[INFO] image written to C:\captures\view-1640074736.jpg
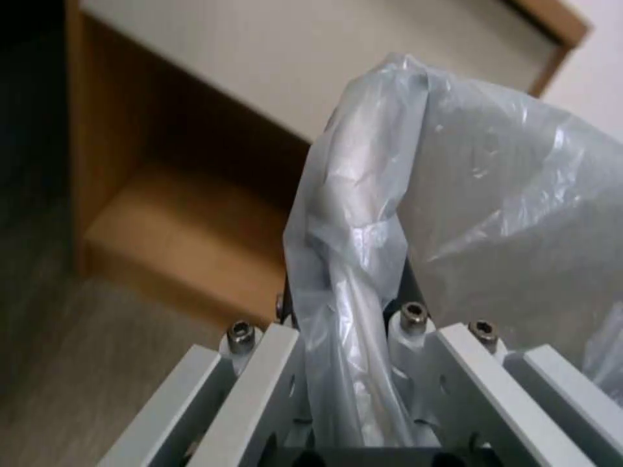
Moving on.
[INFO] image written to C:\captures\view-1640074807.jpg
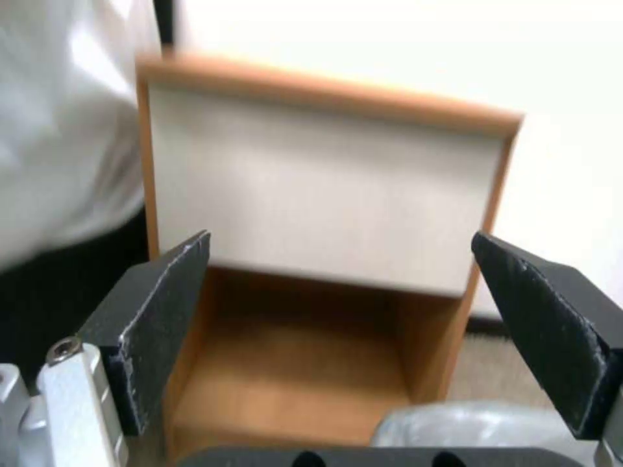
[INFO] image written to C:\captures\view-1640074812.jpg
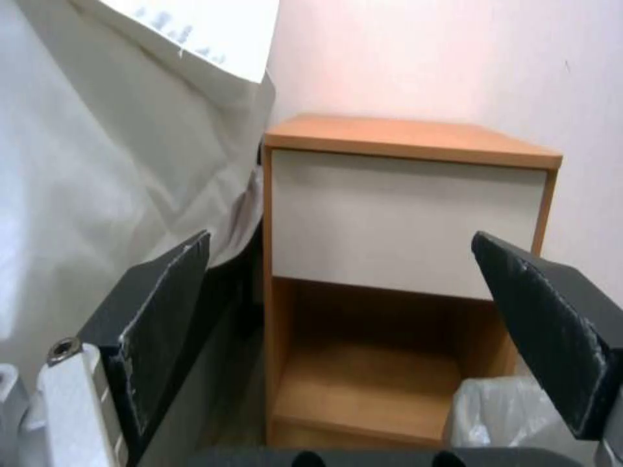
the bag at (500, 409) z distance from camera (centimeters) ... 31
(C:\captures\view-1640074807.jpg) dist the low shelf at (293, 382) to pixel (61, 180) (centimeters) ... 38
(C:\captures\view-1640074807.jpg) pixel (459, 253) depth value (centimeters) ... 35
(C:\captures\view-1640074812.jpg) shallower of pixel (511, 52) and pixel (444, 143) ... pixel (444, 143)
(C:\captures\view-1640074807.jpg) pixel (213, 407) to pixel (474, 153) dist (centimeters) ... 44
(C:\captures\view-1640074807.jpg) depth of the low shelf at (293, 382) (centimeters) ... 52
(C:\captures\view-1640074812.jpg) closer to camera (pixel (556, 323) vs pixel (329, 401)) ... pixel (556, 323)
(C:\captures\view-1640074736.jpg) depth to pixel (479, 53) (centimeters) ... 24
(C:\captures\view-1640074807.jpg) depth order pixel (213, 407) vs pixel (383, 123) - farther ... pixel (213, 407)
